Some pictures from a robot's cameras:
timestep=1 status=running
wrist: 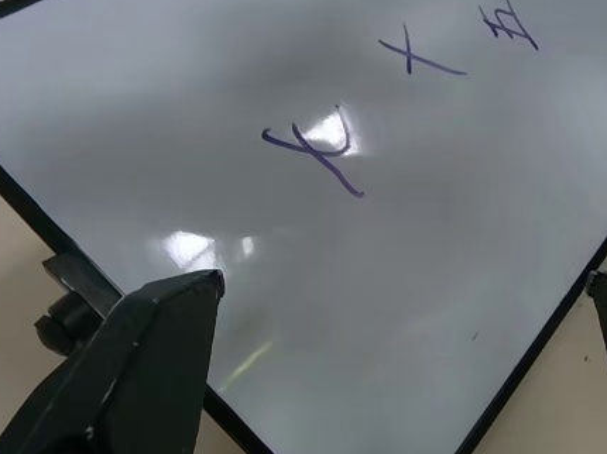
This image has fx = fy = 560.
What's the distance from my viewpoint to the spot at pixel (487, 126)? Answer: 21.6 centimetres
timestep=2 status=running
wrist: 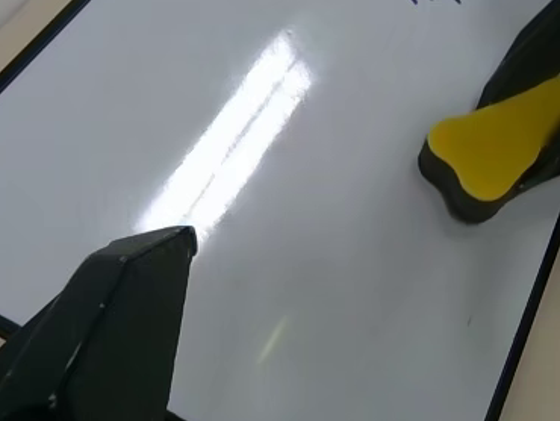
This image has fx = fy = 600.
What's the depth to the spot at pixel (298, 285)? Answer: 19.7 centimetres
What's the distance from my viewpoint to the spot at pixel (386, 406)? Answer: 19.1 centimetres
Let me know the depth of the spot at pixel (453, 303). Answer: 20.5 centimetres
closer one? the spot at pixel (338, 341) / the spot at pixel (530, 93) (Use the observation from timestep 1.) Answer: the spot at pixel (338, 341)
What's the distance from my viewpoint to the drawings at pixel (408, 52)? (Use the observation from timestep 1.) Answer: 21.6 centimetres
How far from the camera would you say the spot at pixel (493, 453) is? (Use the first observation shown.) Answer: 17.3 centimetres
